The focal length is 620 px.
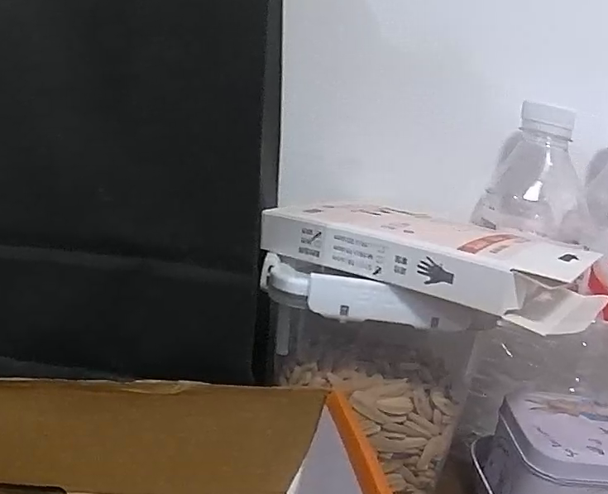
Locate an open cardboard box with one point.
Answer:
(160,441)

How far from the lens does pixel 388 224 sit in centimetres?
29.9

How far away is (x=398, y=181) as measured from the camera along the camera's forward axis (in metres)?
0.383

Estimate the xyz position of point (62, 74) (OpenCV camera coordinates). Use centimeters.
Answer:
(-10.8, -8.5, 26.6)

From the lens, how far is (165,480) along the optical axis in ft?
0.933

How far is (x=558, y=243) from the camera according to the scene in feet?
1.046

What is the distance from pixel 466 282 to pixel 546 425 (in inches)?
4.12

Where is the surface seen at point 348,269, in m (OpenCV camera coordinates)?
(0.020, 0.010, 0.283)

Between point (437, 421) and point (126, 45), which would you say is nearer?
point (126, 45)

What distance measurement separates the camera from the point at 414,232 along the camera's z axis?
11.16 inches

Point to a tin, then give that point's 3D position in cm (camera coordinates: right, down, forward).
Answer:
(581, 491), at (14.3, 11.1, 26.7)

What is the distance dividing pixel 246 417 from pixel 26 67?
0.657 feet

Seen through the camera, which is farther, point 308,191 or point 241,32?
point 308,191

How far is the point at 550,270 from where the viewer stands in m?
0.246

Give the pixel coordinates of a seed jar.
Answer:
[375, 400]

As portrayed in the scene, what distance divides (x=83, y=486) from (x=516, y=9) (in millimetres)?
376

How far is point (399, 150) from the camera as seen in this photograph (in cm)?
37.9

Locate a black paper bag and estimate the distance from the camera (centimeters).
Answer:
[60, 160], 27.4 centimeters

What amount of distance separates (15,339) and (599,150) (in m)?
0.368

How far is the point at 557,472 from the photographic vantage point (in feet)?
0.875

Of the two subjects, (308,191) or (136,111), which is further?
(308,191)
